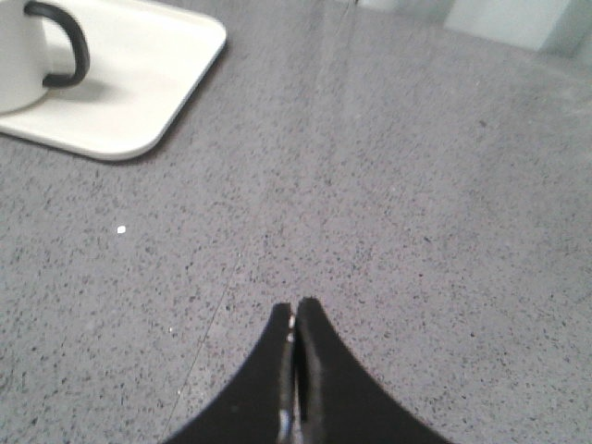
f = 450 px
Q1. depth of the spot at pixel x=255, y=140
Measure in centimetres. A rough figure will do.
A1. 38cm.

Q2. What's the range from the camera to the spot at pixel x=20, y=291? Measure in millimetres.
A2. 260mm.

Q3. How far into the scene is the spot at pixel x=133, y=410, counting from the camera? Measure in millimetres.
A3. 227mm.

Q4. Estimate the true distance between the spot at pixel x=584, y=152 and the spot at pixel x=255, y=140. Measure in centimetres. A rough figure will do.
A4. 31cm.

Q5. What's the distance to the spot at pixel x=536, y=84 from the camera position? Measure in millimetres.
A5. 507mm.

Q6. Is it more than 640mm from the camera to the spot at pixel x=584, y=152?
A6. Nope.

